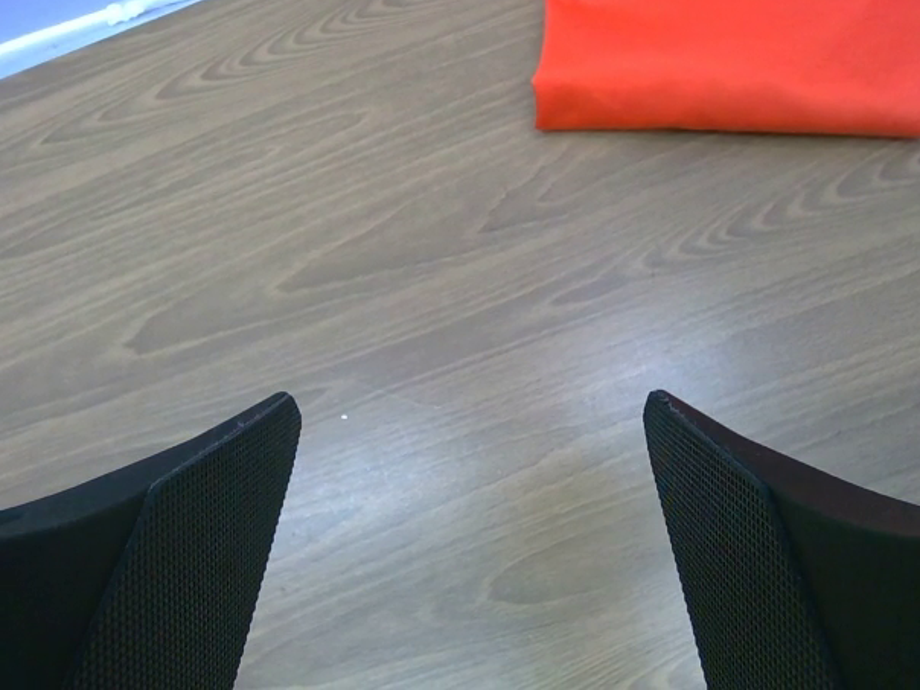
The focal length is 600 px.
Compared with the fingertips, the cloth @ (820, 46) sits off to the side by 19 centimetres right.
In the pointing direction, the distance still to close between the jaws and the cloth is 25 centimetres.
